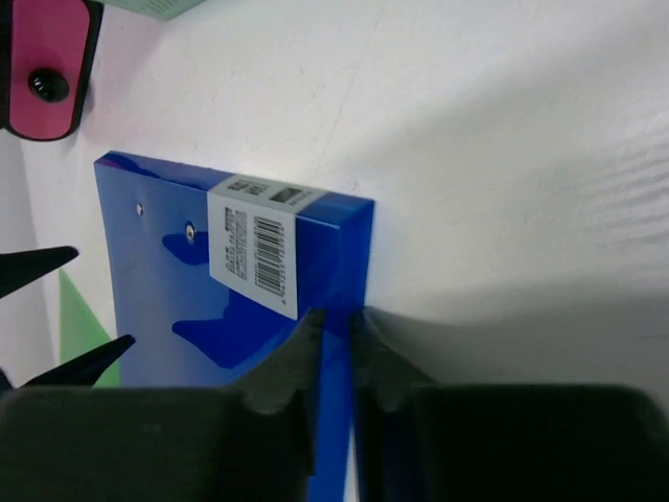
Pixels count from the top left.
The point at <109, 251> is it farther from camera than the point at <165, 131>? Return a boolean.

true

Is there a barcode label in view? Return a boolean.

true

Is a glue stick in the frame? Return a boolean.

false

